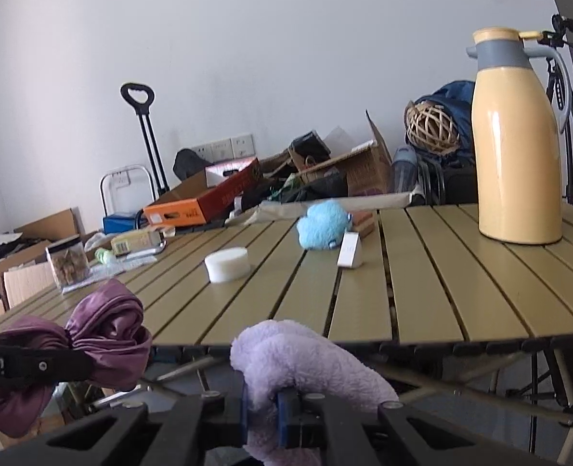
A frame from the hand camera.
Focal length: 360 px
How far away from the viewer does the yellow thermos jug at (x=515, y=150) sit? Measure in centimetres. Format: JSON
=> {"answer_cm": 41}
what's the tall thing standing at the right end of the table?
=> it's a pale yellow thermos-style jug with a grey band and a handle.
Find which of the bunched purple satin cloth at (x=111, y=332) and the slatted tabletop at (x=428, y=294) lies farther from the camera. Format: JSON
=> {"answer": "slatted tabletop"}
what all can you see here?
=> there's a slatted table with a jug, a fluffy blue item, a white round tub, a small white block and a jar on it, plus purple cloths up front and boxes and clutter behind.
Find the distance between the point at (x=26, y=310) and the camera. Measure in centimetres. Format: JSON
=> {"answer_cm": 54}
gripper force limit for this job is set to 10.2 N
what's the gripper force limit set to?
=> 10.2 N
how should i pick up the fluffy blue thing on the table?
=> close the gripper gently around its middle and lift straight up, since it looks soft and squishy.
